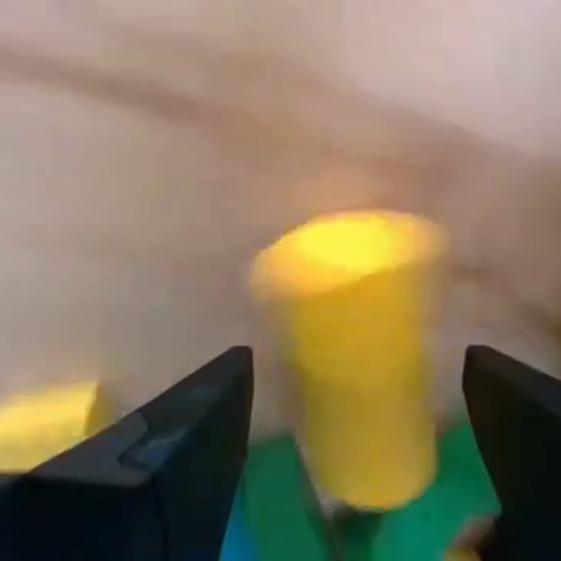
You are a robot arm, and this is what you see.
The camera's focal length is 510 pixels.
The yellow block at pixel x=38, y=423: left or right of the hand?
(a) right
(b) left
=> (b) left
